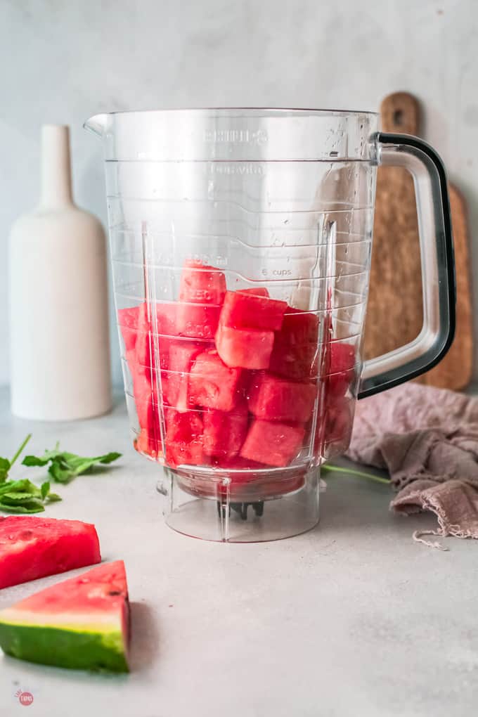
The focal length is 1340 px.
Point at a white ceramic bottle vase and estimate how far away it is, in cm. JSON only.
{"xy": [59, 299], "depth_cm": 99.2}
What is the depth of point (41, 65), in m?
1.060
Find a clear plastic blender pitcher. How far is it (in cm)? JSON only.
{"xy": [257, 299], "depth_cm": 70.3}
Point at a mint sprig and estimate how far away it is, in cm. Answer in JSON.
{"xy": [68, 463], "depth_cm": 86.3}
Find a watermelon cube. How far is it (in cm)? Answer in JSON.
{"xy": [296, 346], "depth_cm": 71.9}
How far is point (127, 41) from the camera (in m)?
1.070
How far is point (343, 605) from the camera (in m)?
0.679
